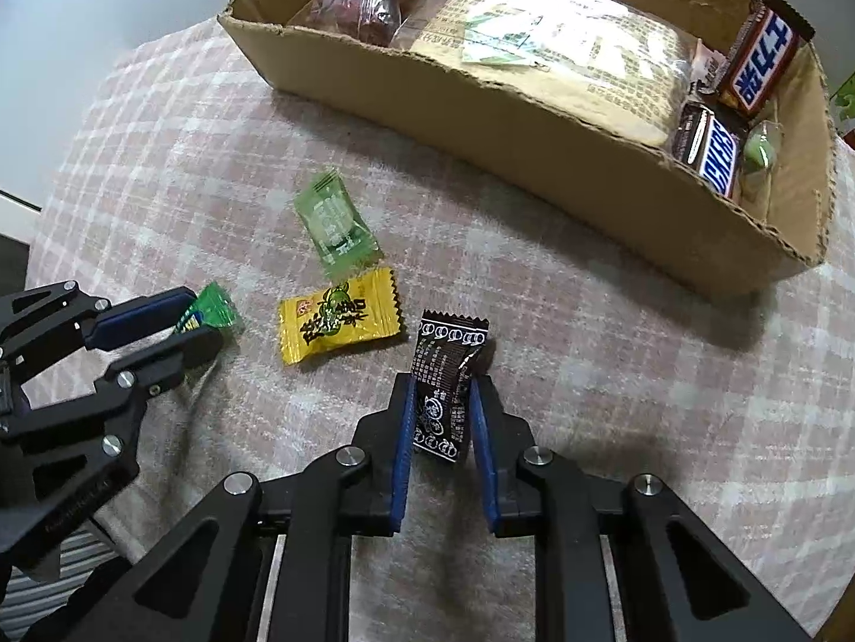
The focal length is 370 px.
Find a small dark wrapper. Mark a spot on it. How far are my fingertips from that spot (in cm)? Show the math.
Where the fingertips would meet: at (440, 394), depth ≈ 12.9 cm
Small dark wrapper: at (451, 342), depth ≈ 12.2 cm
Ahead = object depth - fingertip depth = 12.2 - 12.9 = -0.7 cm
Right of the fingertips ≈ 0.3 cm
Down from the fingertips ≈ -2.0 cm
Total distance = √(ahead² + right² + down²) = √((-0.7)² + 0.3² + (-2.0)²) = 2.1 cm
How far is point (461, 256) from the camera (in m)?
0.137
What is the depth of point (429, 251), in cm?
13.9
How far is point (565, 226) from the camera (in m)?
0.134
